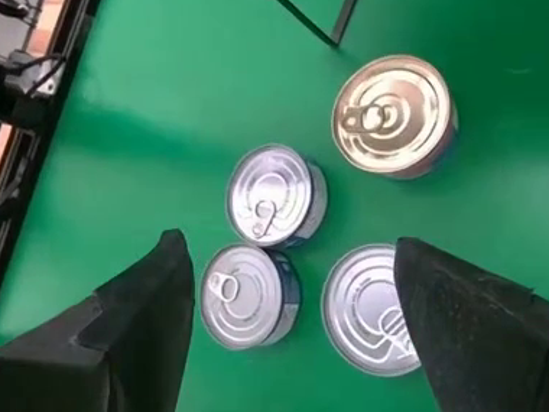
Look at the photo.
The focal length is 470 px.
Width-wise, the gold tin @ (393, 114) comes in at 8.9cm.
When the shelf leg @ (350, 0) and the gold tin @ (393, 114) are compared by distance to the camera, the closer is the gold tin.
